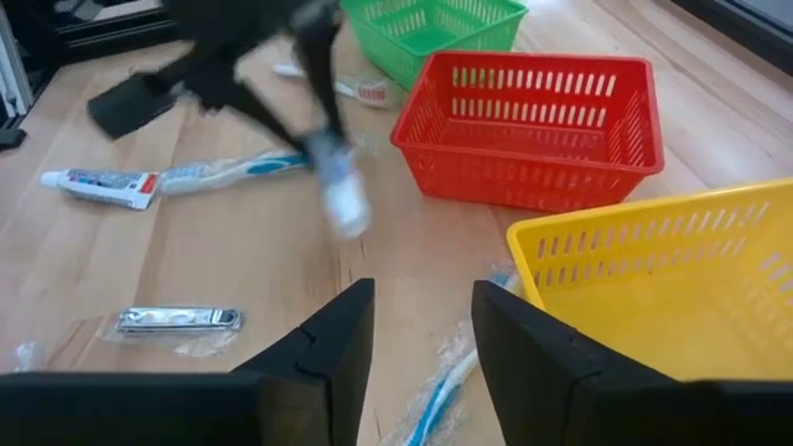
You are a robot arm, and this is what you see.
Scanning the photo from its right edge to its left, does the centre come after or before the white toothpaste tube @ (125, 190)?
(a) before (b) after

a

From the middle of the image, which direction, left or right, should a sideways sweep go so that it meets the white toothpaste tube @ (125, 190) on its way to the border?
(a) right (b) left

b

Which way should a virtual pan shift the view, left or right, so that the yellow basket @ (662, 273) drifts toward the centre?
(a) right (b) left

a

